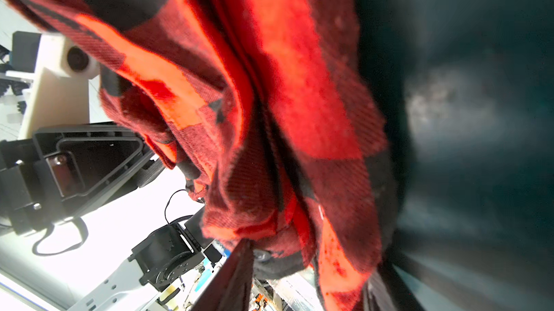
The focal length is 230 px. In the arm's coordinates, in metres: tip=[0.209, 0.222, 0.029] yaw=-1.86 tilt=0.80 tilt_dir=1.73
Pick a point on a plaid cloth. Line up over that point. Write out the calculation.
Plaid cloth: pixel (211, 13)
Where the gripper would land: (296, 253)
Gap right in the image ≈ -0.028 m
Gap up in the image ≈ 0.081 m
Image right, in the arm's axes = (cos(yaw), sin(yaw)) = (cos(-1.86), sin(-1.86)) = (-0.285, -0.958)
Image up, in the arm's axes = (-sin(yaw), cos(yaw)) = (0.958, -0.285)
Move = gap right · image right + gap up · image up = -0.028 · (-0.285, -0.958) + 0.081 · (0.958, -0.285) = (0.086, 0.004) m
New position = tip + move = (0.209, 0.222) + (0.086, 0.004) = (0.295, 0.226) m
Distance to move = √(0.086² + 0.004²) = 0.086 m
Already lined up (within 0.02 m)? 0.086 ≥ 0.02, so no
